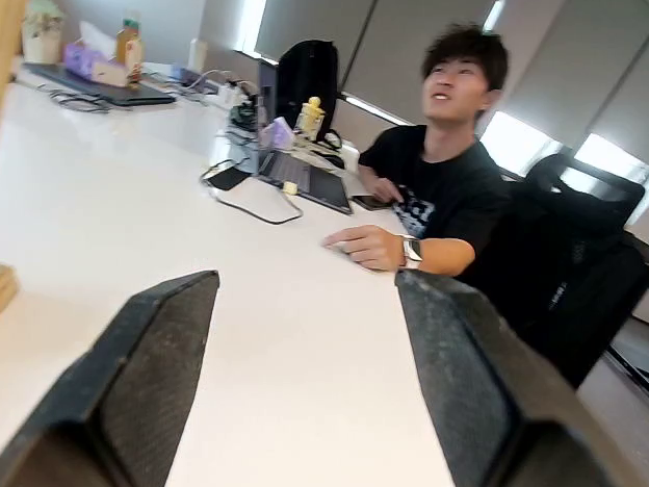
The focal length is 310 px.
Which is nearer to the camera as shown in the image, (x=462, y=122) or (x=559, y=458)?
(x=559, y=458)

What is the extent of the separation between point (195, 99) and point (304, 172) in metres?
0.551

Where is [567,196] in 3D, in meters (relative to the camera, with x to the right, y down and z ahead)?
(0.643, -0.124, 0.857)

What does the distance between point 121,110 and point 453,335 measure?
82.8 centimetres

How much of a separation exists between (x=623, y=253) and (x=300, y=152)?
902mm

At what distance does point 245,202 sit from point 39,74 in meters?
0.589

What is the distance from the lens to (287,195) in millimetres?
634

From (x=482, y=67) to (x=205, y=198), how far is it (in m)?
0.768

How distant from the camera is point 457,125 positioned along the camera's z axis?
85.6 centimetres

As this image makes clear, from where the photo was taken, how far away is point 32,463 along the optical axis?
0.135 feet

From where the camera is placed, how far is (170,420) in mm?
68

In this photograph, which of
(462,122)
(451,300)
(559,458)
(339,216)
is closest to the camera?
(559,458)

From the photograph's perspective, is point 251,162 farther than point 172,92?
No

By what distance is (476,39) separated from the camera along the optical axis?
82.3cm

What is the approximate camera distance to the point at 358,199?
83.2cm

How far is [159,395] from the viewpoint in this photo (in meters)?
0.064

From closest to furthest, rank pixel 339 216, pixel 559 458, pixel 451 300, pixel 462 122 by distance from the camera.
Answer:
pixel 559 458, pixel 451 300, pixel 339 216, pixel 462 122

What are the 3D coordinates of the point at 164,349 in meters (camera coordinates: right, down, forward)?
(-0.034, 0.023, 0.066)

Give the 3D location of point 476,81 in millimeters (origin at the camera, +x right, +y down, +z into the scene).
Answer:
(383, -406, 825)

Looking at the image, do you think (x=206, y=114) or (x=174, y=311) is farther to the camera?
(x=206, y=114)

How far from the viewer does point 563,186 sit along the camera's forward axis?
0.871m

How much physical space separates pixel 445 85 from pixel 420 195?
0.903ft

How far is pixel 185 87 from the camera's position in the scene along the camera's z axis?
117.9cm
